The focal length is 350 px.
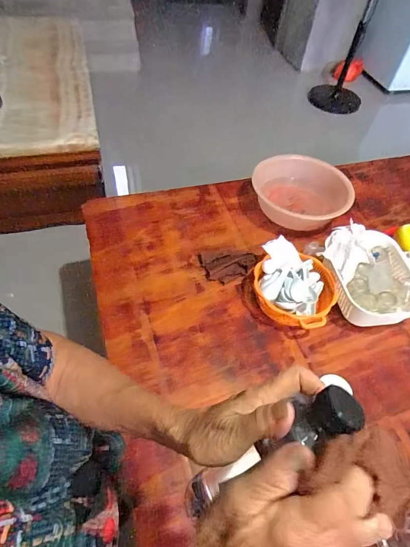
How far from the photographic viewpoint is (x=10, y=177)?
1.538m

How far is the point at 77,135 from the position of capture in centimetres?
147.0

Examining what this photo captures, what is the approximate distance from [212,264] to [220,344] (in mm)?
253

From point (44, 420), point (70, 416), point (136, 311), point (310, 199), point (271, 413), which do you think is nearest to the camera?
point (271, 413)

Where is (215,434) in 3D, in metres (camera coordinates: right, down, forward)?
(0.008, 0.119, 0.258)

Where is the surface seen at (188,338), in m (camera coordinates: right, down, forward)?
(-0.043, 0.164, 0.886)

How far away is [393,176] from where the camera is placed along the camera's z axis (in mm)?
1408

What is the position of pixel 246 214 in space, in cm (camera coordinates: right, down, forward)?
(14.3, -20.1, 120.7)

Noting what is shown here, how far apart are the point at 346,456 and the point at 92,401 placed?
23.3 cm

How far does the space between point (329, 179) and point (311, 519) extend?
1.162 m

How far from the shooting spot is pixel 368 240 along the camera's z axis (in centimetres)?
100.8

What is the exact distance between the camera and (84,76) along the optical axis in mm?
1802

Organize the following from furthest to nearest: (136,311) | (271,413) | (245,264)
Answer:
(245,264), (136,311), (271,413)

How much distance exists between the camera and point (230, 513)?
214 millimetres

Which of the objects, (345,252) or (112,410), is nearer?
(112,410)

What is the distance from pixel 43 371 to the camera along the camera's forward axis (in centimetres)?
33.7

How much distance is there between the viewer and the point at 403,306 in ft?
2.968

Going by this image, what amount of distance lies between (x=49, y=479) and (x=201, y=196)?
104.1 cm

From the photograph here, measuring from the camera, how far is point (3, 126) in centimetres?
153.0

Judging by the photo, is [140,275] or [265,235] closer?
[140,275]

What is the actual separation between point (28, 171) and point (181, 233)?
0.878 metres

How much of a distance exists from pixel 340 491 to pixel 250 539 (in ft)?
0.198
